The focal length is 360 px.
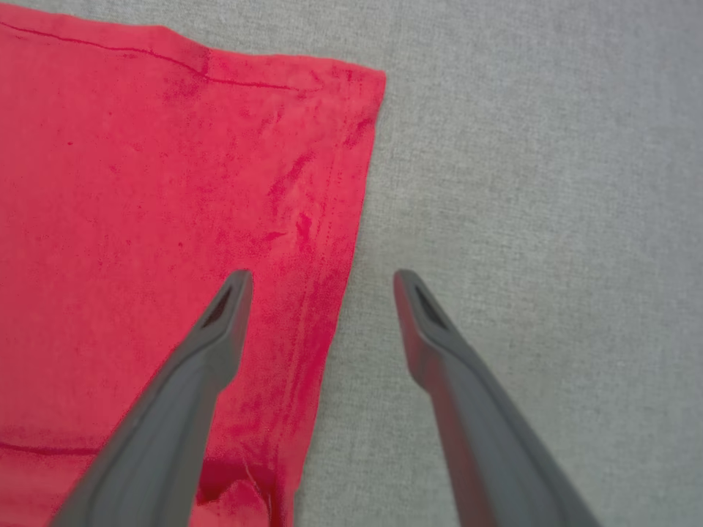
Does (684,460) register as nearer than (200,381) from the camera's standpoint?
No

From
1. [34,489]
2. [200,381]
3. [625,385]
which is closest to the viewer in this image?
[200,381]

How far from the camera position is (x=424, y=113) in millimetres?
184

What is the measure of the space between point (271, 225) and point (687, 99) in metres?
0.248

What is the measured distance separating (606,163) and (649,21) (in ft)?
0.346

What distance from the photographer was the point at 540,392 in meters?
0.182

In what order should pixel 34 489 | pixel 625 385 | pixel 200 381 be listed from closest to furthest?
pixel 200 381 → pixel 34 489 → pixel 625 385

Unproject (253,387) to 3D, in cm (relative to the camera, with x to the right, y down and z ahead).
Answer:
(-4.4, 5.5, 15.7)

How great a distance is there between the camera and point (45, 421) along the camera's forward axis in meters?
0.146

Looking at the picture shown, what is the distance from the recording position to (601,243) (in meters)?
0.193

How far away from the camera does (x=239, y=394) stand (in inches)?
6.11

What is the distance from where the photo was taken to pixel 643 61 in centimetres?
21.3

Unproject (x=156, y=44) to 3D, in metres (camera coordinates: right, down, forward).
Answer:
(-0.095, -0.107, 0.163)

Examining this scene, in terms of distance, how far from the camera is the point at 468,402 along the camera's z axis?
0.235ft

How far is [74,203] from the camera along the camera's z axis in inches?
5.94

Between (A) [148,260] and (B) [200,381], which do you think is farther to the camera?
(A) [148,260]

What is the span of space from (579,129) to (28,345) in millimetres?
292

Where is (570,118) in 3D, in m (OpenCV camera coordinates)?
(0.116, -0.077, 0.197)

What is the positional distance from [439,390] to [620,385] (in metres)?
0.165

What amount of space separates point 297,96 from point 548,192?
13.5cm

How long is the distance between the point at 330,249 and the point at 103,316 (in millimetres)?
107

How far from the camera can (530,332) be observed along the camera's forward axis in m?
0.183

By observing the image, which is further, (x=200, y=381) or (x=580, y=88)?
(x=580, y=88)
